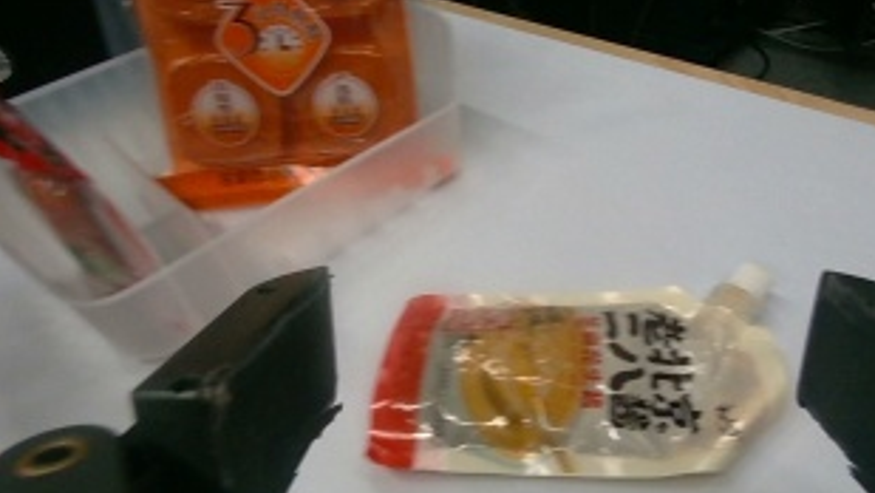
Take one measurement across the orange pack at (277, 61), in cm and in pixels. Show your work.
Real span ≈ 14.1 cm
Edge pixels: (158, 74), (409, 48)
Span in the image = √((409 - 158)² + (74 - 48)²) = 252 px
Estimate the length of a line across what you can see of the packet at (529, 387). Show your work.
Real span ≈ 16.0 cm
Edge pixels: (373, 402), (782, 363)
Span in the image = √((782 - 373)² + (402 - 363)²) = 411 px
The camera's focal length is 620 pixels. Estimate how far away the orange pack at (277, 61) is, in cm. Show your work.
Distance = focal length · real span / span in the image = 620 · 14.1 / 252 = 34.7 cm
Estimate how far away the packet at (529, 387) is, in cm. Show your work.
Distance = focal length · real span / span in the image = 620 · 16.0 / 411 = 24.1 cm
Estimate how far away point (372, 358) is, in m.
0.28
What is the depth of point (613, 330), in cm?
25.8
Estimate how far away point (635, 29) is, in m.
1.55
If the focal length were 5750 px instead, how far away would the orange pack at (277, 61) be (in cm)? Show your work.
Distance = focal length · real span / span in the image = 5750 · 14.1 / 252 = 321.7 cm
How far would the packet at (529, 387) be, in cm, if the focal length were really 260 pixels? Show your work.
Distance = focal length · real span / span in the image = 260 · 16.0 / 411 = 10.1 cm
